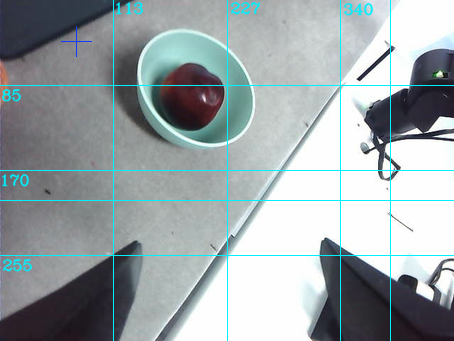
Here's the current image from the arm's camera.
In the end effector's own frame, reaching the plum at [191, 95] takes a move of 0.04 m left, 0.03 m up and 0.20 m forward.
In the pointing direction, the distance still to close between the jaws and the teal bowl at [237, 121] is 0.23 m.
